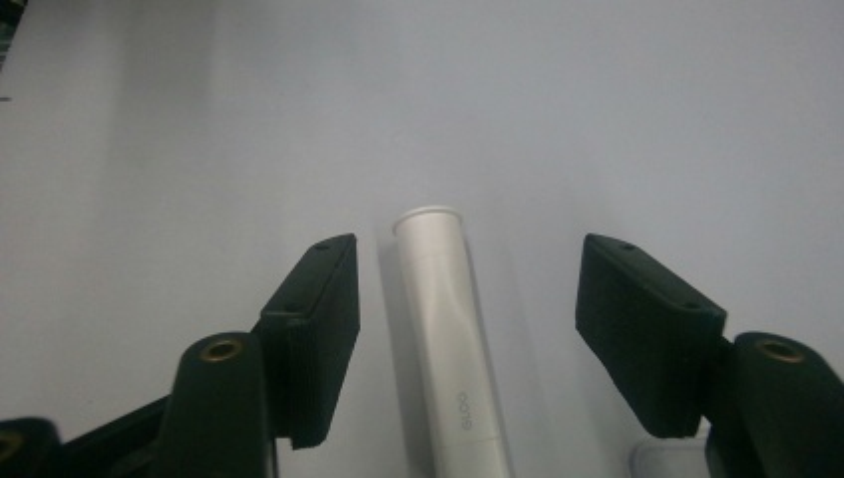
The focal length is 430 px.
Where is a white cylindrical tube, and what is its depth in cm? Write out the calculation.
Location: (466, 437)
Endpoints: (418, 351), (481, 339)
Apparent size = sqrt((481 - 418)**2 + (351 - 339)**2) = 64 px
Physical size ~ 2.0 cm
Distance = focal length * physical size / apparent size = 430 * 2.0 / 64 = 13.4 cm
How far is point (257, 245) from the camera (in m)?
0.17
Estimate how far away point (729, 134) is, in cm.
22.2
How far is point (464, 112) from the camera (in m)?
0.21
